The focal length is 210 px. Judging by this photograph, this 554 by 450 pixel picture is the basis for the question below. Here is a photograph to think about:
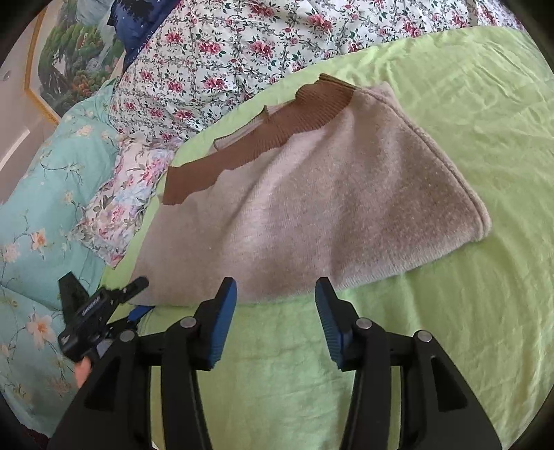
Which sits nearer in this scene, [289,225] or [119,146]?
[289,225]

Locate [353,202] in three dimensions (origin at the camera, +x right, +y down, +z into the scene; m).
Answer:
(0.059, -0.019, 0.151)

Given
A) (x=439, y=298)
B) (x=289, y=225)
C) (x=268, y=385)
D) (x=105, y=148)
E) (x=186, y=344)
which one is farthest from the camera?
(x=105, y=148)

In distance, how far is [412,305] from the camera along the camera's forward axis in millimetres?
101

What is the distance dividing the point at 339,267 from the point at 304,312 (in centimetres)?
4.4

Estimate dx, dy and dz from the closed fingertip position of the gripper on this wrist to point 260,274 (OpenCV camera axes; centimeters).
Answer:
(-1.3, 0.2, 3.9)

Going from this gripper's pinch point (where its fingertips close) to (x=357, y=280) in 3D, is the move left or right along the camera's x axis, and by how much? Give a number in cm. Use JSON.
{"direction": "right", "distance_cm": 5.3}

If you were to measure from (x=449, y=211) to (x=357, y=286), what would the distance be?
3.17 inches

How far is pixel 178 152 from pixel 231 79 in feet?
0.82

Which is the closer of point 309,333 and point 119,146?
point 309,333

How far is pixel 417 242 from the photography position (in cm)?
10.9

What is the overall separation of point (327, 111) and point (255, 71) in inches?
10.68

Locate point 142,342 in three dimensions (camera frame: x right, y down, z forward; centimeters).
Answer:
(-5.5, 4.8, 6.5)

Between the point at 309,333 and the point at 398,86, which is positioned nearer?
the point at 309,333

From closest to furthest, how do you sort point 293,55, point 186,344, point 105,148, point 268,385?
1. point 186,344
2. point 268,385
3. point 293,55
4. point 105,148

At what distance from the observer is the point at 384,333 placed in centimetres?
6.6

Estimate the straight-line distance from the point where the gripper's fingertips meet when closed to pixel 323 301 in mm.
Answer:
40

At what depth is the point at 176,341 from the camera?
6.3 centimetres

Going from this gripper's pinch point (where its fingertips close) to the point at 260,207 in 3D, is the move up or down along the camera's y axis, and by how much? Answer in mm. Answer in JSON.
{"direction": "up", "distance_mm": 54}

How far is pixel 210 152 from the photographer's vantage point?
41.2 cm

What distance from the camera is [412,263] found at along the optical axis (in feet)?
0.36

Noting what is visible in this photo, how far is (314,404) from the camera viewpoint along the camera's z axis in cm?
10.1

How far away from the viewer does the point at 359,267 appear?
12.9 centimetres

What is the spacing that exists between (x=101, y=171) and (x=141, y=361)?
74.3 cm

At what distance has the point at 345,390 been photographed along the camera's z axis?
0.10m

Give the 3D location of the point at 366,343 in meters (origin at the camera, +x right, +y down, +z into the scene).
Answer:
(0.033, 0.042, 0.063)
